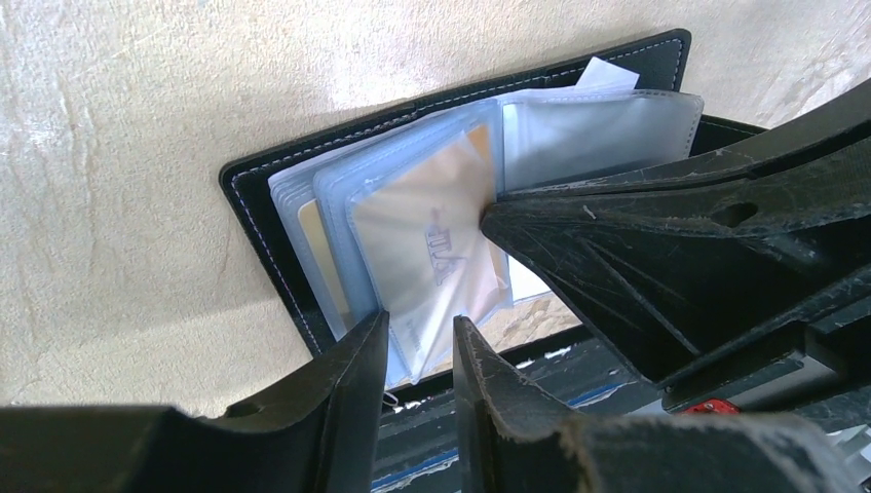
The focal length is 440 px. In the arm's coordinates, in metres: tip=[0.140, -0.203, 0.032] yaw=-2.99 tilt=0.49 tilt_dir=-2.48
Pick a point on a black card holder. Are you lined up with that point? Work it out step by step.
Black card holder: pixel (651, 55)
Where the gripper would land: (408, 306)
Gap right in the picture ≈ 0.098 m
Gap up in the picture ≈ 0.074 m
Picture right, in the arm's axes = (cos(yaw), sin(yaw)) = (cos(-2.99), sin(-2.99)) = (-0.989, -0.151)
Picture up, in the arm's axes = (-sin(yaw), cos(yaw)) = (0.151, -0.989)
Move = gap right × picture right + gap up × picture up = 0.098 × (-0.989, -0.151) + 0.074 × (0.151, -0.989) = (-0.086, -0.088) m
Target = tip + move = (0.140, -0.203) + (-0.086, -0.088) = (0.054, -0.291) m
Distance to move = √((-0.086)² + (-0.088)²) = 0.123 m
Lined up (within 0.02 m)? 0.123 ≥ 0.02, so no
